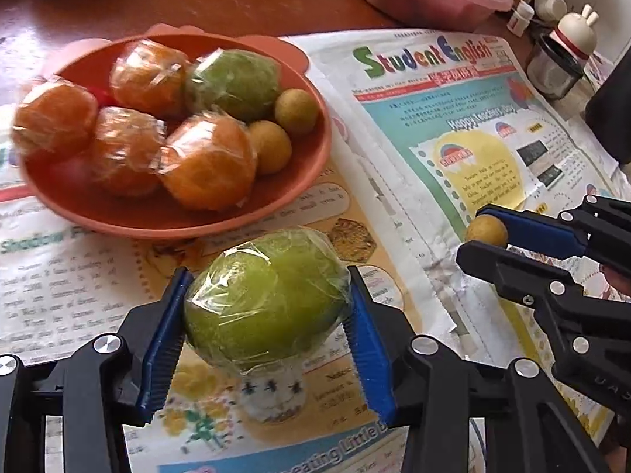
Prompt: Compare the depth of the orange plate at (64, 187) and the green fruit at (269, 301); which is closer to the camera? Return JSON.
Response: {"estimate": "green fruit"}

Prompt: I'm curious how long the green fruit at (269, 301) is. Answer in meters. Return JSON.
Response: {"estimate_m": 0.050}

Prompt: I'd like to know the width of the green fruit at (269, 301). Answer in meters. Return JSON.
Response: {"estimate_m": 0.035}

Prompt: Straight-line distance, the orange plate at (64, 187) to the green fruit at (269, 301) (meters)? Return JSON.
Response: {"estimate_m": 0.110}

